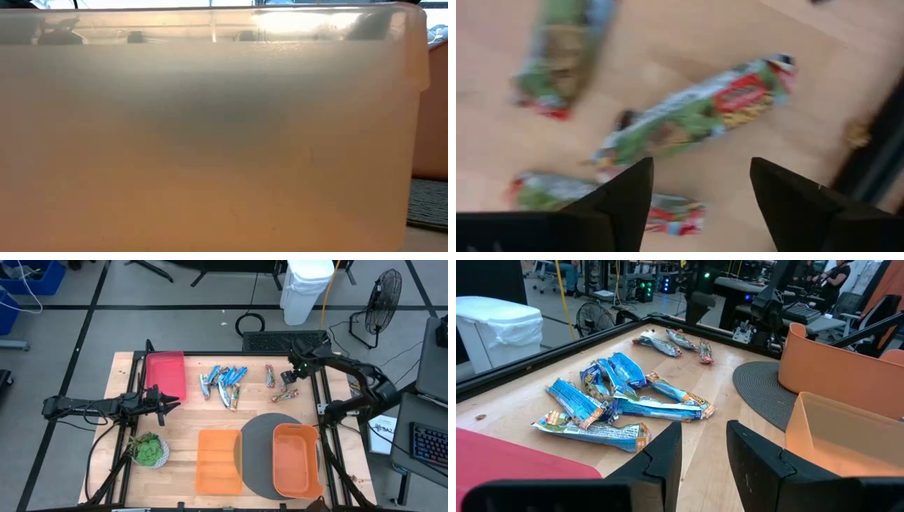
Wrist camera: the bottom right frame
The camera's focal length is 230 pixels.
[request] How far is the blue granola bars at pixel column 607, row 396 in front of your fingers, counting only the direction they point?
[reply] 194 mm
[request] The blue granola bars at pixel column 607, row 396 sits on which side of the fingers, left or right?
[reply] left
